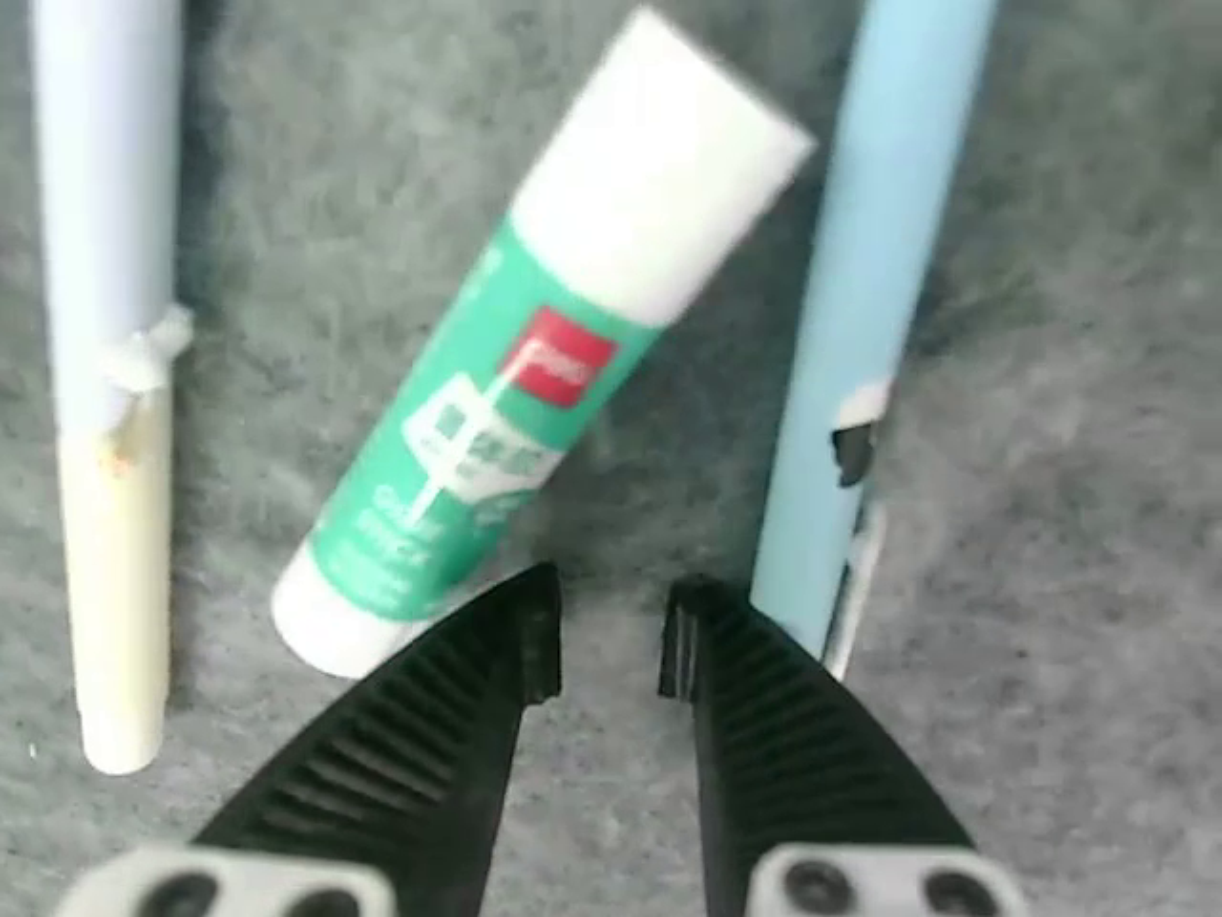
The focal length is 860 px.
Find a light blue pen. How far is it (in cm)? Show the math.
Location: (869, 325)
Endpoints: (801, 313), (906, 336)
Size in pixels = √((906 - 801)² + (336 - 313)²) = 107 px
Actual size ≈ 1.1 cm
Distance from the camera = focal length · actual size / size in pixels = 860 · 1.1 / 107 = 8.8 cm
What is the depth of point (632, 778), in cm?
13.8
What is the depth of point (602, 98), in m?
0.072
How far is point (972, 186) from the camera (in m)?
0.086
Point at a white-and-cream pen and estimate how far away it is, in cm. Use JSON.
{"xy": [105, 383], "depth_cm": 9.5}
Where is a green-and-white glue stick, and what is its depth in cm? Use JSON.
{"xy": [545, 344], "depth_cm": 8.1}
